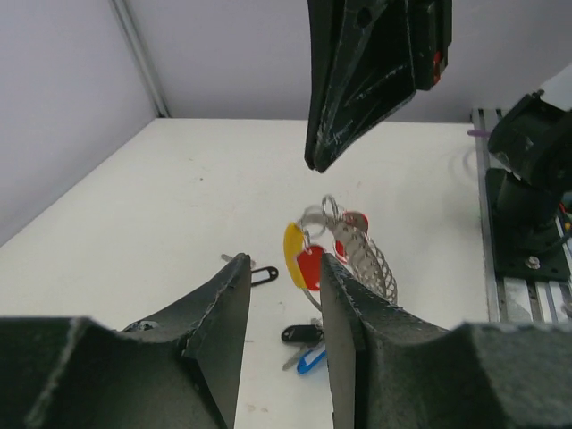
Pixel [428, 381] lies at roughly 43 mm from the camera.
The distance between the lens and pixel [94, 149] is 734 mm.
The estimated depth of pixel [257, 344] from the camera is 367 mm.
As far as I can tell, pixel [524, 183] is 385 mm from the camera.
